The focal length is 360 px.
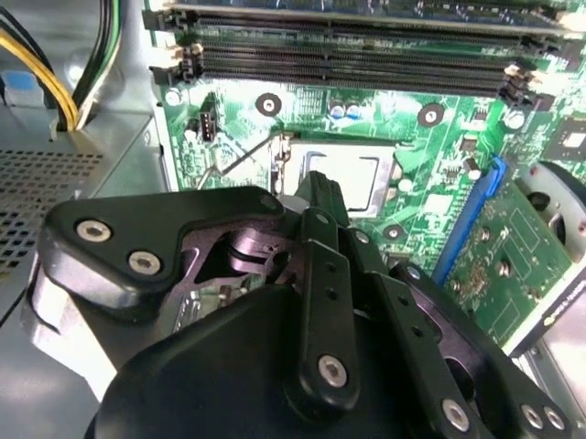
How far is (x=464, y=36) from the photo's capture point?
141 mm

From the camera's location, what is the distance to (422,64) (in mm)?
150

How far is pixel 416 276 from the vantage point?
4.61 inches

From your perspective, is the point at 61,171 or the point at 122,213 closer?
the point at 122,213

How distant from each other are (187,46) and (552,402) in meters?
0.163

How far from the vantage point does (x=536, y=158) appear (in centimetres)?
18.1

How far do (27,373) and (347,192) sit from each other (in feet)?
0.489

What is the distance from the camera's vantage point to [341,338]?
7.0 cm

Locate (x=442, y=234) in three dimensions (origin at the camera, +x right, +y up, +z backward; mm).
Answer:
(91, -10, -218)

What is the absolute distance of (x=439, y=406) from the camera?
0.208 ft

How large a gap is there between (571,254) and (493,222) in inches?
1.80

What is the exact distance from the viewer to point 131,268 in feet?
0.215

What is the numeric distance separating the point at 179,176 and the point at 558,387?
0.274 m

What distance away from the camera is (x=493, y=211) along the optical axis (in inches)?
6.97

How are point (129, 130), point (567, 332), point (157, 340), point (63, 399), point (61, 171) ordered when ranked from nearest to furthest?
point (157, 340)
point (63, 399)
point (61, 171)
point (129, 130)
point (567, 332)

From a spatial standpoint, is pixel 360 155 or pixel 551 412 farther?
pixel 360 155

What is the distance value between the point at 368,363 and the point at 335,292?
0.017 meters

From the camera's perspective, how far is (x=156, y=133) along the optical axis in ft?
0.618

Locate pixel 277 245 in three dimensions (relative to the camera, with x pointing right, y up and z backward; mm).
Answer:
(-4, -9, -110)

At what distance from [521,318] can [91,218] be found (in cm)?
16.5

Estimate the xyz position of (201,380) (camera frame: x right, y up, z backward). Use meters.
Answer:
(-0.014, -0.026, -0.058)

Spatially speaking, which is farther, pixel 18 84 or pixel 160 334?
pixel 18 84

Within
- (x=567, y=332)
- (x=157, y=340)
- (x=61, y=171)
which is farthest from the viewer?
(x=567, y=332)
